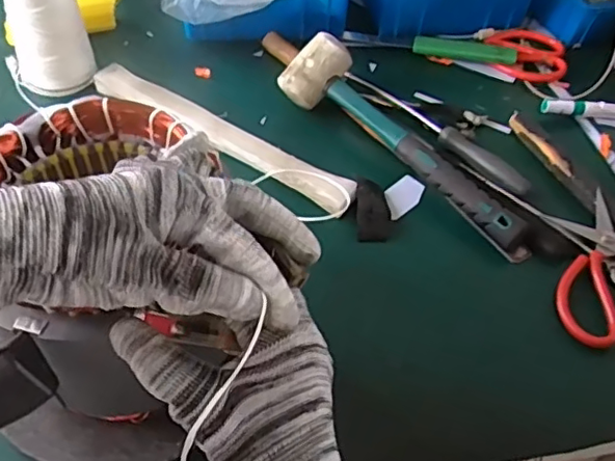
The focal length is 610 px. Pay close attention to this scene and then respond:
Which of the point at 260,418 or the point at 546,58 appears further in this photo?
the point at 546,58

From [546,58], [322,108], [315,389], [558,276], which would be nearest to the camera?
[315,389]

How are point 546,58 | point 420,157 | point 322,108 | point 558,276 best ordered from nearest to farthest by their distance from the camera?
point 558,276, point 420,157, point 322,108, point 546,58

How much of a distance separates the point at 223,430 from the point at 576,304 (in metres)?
0.332

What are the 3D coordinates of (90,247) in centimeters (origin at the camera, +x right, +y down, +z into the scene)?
(-8.4, 0.7, 23.5)

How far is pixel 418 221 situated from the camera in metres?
0.545

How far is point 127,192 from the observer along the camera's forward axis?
0.251 meters

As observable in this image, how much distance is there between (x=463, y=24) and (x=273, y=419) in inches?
23.63

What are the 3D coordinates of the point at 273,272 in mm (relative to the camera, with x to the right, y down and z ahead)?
(-15, 19, 271)

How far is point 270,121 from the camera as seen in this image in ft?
2.054

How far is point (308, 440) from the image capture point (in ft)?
0.912

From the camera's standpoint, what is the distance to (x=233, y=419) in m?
0.269

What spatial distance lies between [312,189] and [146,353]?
29.7cm

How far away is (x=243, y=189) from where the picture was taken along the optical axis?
29.4cm

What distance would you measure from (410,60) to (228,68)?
21.3 cm

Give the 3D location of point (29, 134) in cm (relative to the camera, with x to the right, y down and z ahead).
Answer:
(-16.1, -5.6, 35.3)

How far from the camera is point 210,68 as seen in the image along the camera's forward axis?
2.219 ft

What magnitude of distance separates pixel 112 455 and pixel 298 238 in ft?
0.657

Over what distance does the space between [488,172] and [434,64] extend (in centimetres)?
19.3

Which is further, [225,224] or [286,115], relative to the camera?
[286,115]

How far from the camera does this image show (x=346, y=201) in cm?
53.1

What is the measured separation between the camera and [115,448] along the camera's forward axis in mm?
390

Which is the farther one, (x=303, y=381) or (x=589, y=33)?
(x=589, y=33)
